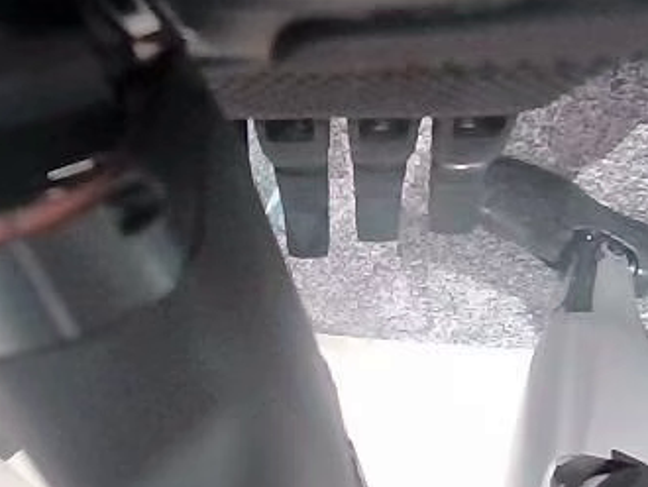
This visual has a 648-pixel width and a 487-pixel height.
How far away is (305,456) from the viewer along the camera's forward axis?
0.09m

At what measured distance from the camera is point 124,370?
0.07m

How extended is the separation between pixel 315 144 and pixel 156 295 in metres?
0.06

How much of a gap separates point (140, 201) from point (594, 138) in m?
0.56

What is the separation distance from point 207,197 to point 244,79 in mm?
15

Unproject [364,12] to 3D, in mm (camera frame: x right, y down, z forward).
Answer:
(4, -22, 59)

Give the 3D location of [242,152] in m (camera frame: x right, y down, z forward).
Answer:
(-0.010, -0.012, 0.076)

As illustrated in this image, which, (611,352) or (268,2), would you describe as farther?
(611,352)

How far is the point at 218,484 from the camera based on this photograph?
0.262ft

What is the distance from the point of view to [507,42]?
0.210 feet

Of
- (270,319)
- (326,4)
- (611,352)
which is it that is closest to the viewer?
(326,4)

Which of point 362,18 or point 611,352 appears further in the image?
point 611,352

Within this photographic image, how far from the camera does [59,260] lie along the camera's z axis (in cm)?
6.2

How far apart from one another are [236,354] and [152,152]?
0.093 ft

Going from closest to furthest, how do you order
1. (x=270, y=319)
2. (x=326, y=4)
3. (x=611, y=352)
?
(x=326, y=4)
(x=270, y=319)
(x=611, y=352)

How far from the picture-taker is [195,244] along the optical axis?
0.07 meters

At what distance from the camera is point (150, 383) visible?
0.07m

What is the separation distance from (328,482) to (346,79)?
6.1cm

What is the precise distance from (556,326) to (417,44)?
42.3 cm

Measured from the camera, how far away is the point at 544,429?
1.105ft

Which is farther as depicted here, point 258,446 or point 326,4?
point 258,446

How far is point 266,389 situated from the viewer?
82 millimetres

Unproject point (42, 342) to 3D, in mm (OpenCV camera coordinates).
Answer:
(-31, 11, 64)
